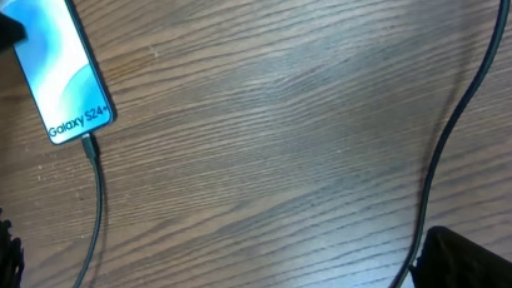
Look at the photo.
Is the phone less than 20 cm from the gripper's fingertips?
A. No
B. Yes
A
